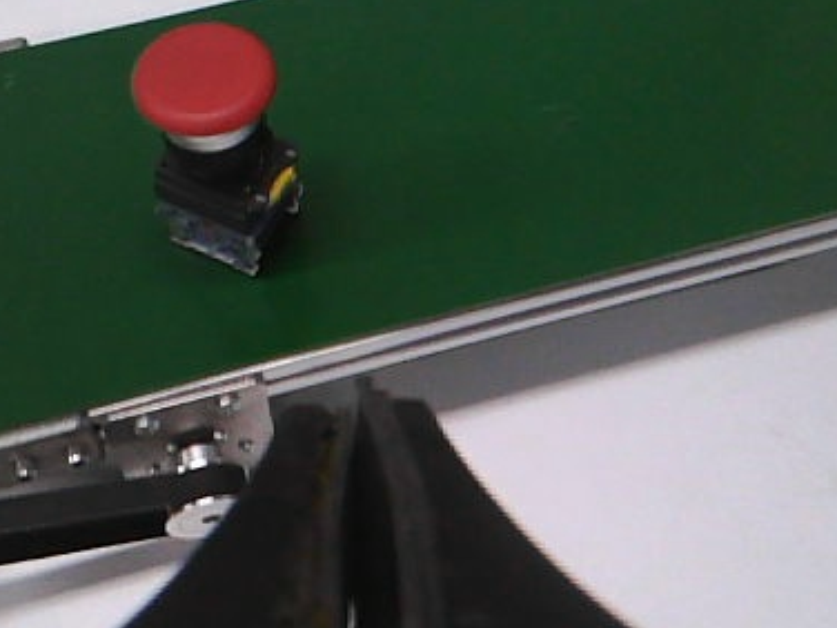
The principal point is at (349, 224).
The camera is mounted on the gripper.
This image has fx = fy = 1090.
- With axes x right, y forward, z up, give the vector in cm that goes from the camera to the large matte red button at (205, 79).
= (-3.7, 28.1, 3.8)
